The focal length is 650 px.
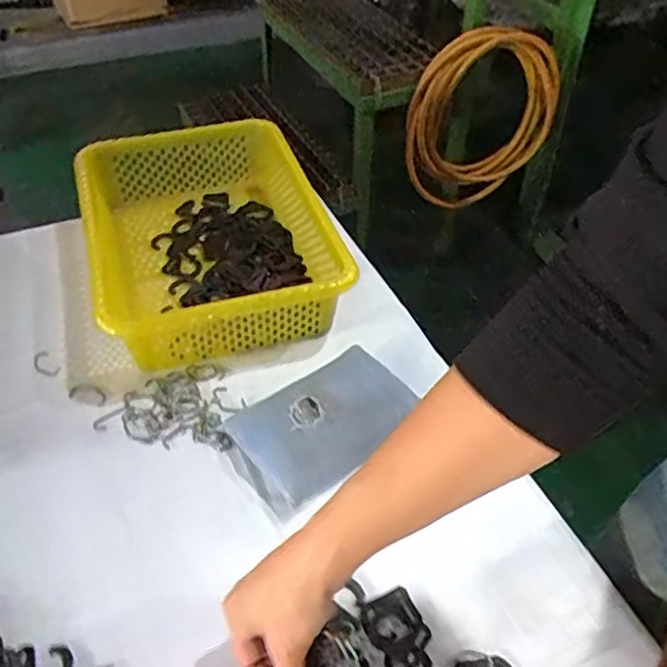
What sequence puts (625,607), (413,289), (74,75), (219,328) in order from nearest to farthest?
(625,607), (219,328), (413,289), (74,75)

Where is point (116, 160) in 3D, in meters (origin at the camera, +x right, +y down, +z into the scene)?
(-0.271, -0.215, 0.812)

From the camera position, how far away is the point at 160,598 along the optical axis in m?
0.493

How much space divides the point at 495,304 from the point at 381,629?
146.4 centimetres

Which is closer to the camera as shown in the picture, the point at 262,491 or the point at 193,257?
the point at 262,491

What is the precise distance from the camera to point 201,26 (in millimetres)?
2302

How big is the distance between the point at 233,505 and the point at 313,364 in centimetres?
17.8

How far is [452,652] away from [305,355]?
0.323 meters

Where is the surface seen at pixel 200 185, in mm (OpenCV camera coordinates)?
(-181, -200, 881)

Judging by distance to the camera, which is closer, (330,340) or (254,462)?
(254,462)

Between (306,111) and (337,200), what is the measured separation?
210 millimetres

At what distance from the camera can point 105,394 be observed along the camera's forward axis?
636 millimetres

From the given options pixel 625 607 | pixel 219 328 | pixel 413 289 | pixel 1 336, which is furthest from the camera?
pixel 413 289

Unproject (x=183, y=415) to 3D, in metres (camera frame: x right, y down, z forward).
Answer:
(-0.145, 0.080, 0.618)

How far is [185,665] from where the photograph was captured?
45.8 centimetres

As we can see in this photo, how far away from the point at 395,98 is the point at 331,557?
1.218 meters

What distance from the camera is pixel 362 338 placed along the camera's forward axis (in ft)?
2.279

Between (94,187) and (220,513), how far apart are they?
47.3cm

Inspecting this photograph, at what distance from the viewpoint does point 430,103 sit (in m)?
1.424

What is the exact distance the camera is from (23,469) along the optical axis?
57.2 centimetres

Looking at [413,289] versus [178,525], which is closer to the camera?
[178,525]

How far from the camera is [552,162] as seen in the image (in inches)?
67.61

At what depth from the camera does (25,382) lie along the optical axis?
64.0 centimetres
